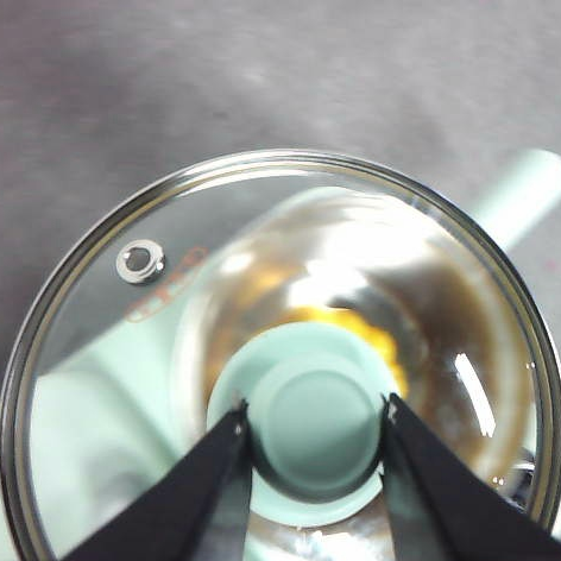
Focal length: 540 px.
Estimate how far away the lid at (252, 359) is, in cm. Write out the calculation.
True size ≈ 15.2 cm
Endpoints: (12, 359), (554, 359)
Size in the image = 554 - 12 = 542 px
Distance from the camera = focal length · true size / size in the image = 540 · 15.2 / 542 = 15.1 cm
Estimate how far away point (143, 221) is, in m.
0.154
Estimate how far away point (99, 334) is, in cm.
15.3
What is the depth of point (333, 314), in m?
0.163
